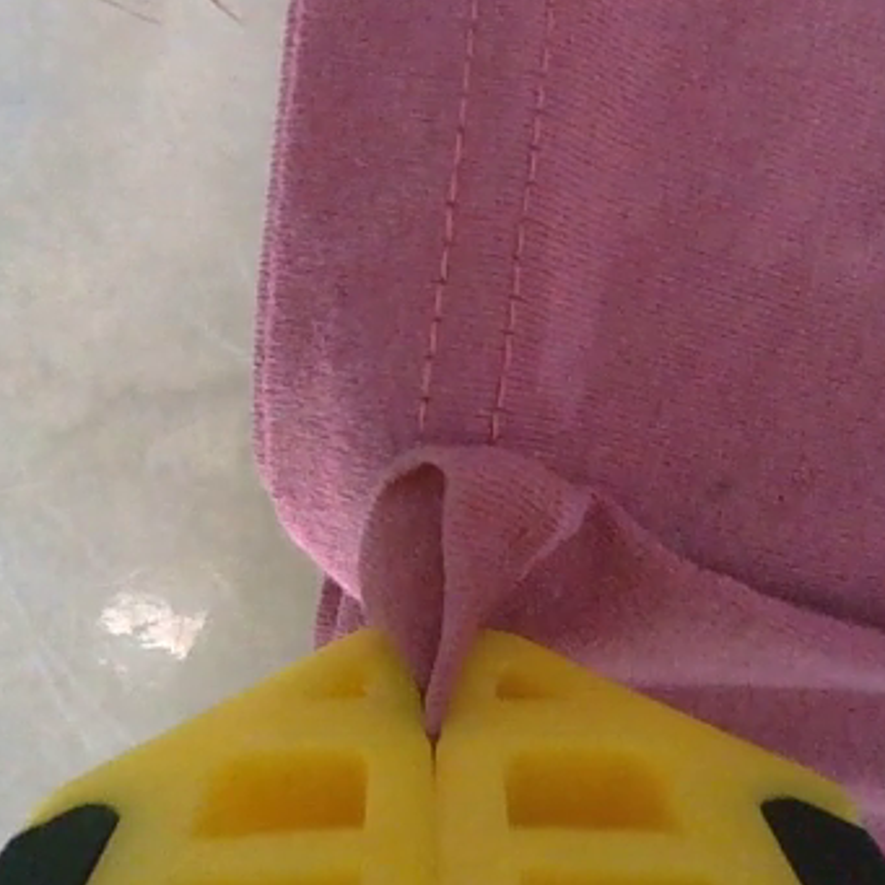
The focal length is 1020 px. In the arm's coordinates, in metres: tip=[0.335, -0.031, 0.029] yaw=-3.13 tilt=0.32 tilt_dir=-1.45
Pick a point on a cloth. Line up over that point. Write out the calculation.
Cloth: at (766, 266)
Where the gripper would land: (437, 641)
Offset right in the image ≈ 0.030 m
Offset up in the image ≈ 0.039 m
Image right, in the arm's axes = (cos(yaw), sin(yaw)) = (cos(-3.13), sin(-3.13)) = (-1.000, -0.012)
Image up, in the arm's axes = (-sin(yaw), cos(yaw)) = (0.012, -1.000)
Move = offset right × image right + offset up × image up = 0.030 × (-1.000, -0.012) + 0.039 × (0.012, -1.000) = (-0.030, -0.039) m
Target = tip + move = (0.335, -0.031) + (-0.030, -0.039) = (0.305, -0.070) m
Distance to move = √((-0.030)² + (-0.039)²) = 0.049 m
Lined up before the move (within 0.02 m)? 0.049 ≥ 0.02, so no
